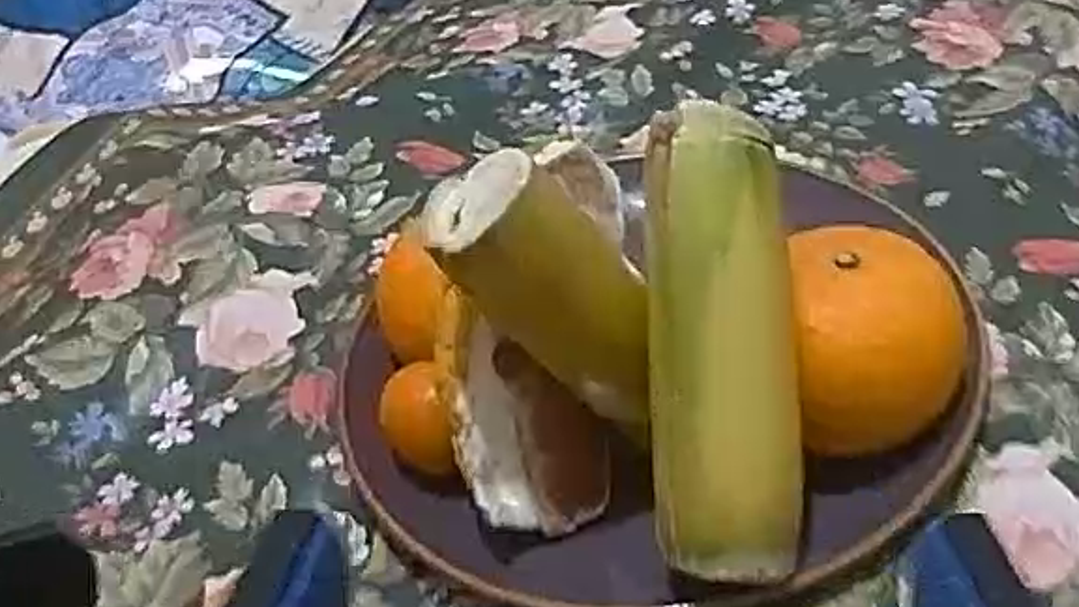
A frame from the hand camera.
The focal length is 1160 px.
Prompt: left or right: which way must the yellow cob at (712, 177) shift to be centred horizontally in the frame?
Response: left

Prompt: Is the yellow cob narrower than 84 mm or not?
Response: Yes.

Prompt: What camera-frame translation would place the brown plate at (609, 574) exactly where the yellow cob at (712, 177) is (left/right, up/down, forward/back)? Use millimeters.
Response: right by 25, up by 102 and back by 21

